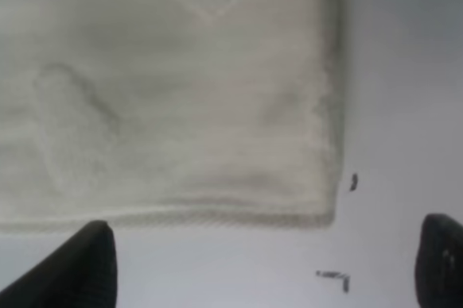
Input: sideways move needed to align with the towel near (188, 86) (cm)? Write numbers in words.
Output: Left: two centimetres.
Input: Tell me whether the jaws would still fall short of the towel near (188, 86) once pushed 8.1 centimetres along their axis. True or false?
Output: False.
